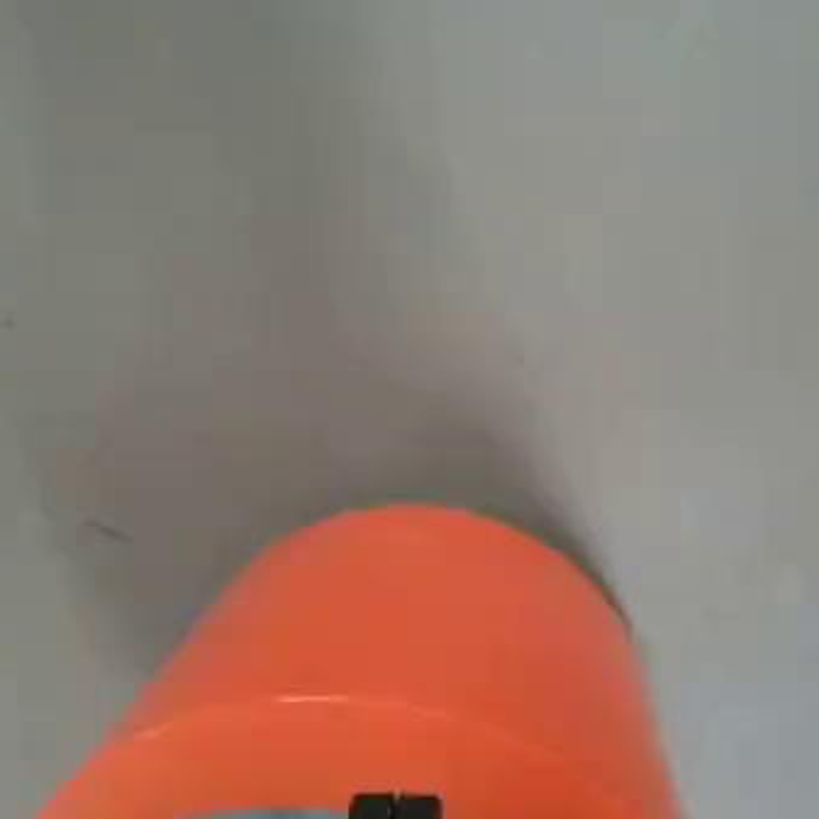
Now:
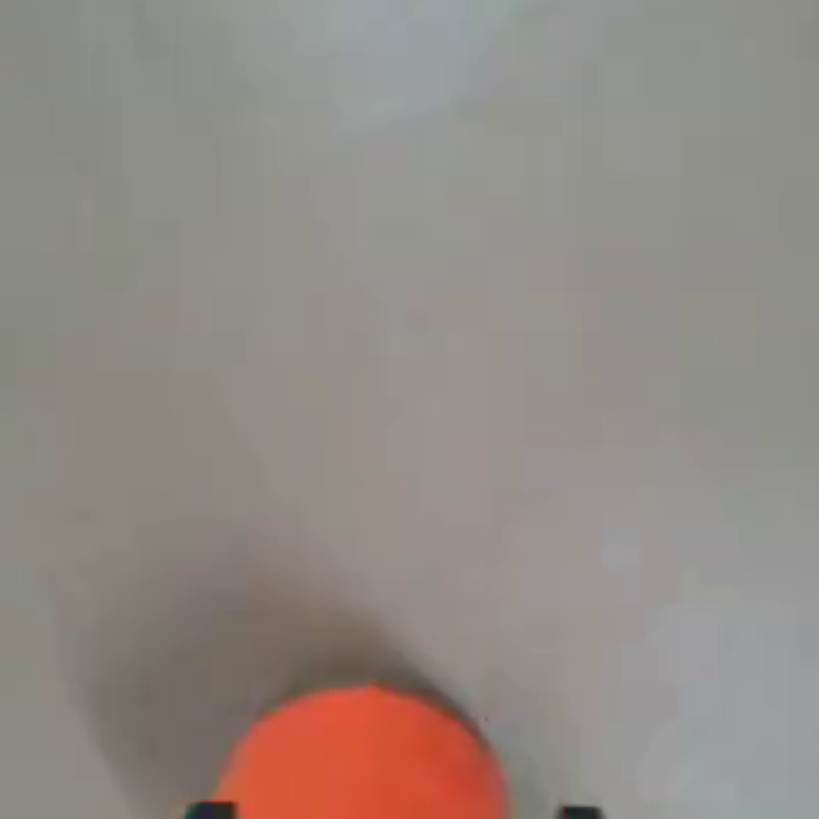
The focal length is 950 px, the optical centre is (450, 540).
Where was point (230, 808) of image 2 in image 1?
on the gripper
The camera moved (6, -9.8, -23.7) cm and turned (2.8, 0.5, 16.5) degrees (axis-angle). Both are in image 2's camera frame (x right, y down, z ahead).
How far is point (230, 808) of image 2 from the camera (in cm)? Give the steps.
Same point in image 1: it moves with the camera, so can't triangulate
Estimated depth ≈ 15.4 cm
